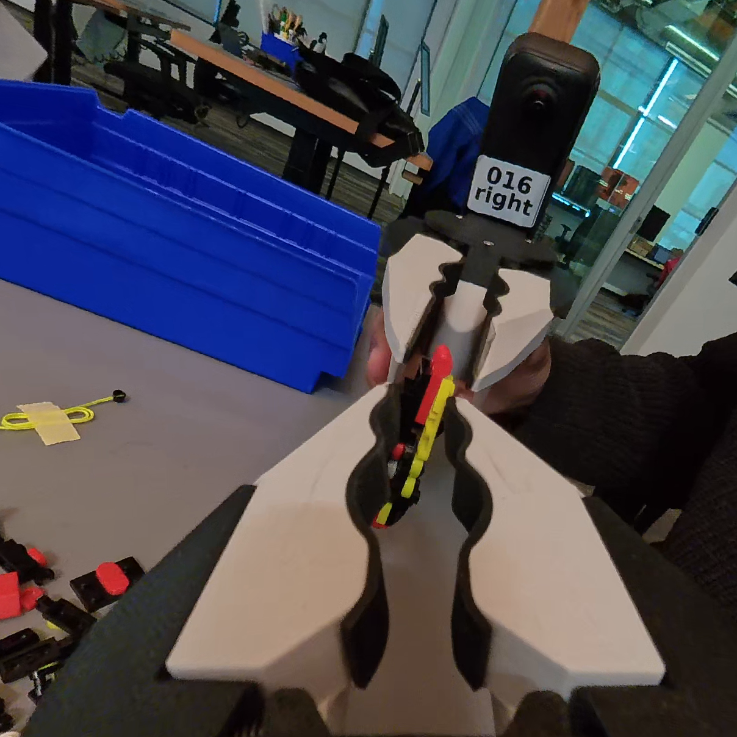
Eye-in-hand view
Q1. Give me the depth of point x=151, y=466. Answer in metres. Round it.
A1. About 0.27 metres.

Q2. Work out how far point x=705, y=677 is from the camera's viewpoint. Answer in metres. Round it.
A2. About 0.05 metres.

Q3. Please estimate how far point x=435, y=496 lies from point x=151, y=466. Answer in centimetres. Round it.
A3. About 18 centimetres.

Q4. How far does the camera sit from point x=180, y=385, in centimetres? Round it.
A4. About 35 centimetres.

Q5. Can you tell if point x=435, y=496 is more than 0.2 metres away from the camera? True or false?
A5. True.

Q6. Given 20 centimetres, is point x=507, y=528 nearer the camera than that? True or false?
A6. True.

